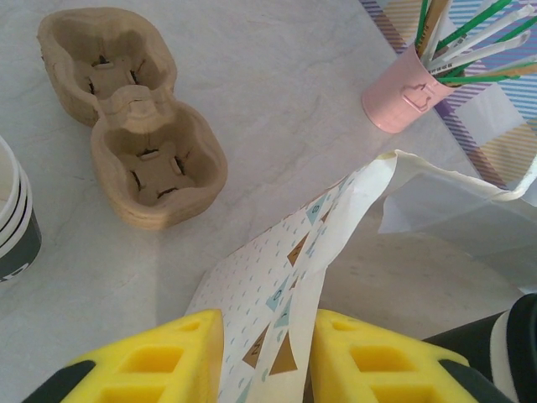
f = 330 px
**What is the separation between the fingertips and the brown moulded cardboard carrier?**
0.26 metres.

